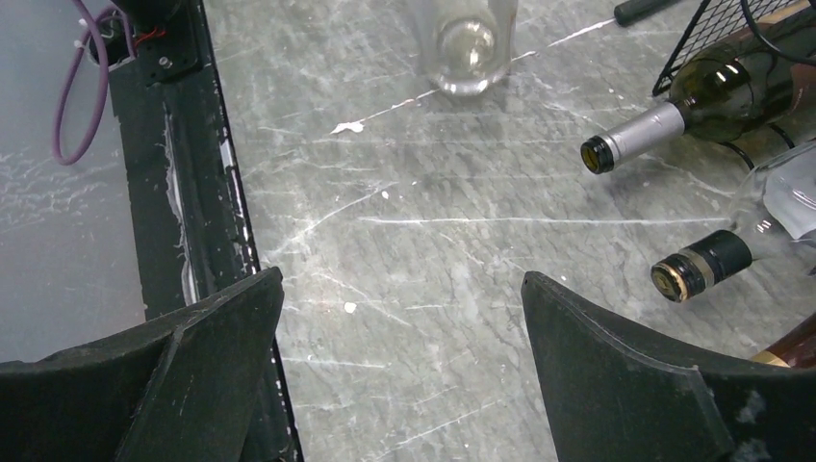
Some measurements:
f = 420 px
The z-distance from the camera to the dark bottle located at (738, 87) is 29 centimetres.
Looking through the camera, the wine rack located at (712, 26) is about 38 centimetres away.
Compared with the fingertips, the wine rack located at (712, 26) sits off to the side by 28 centimetres right.
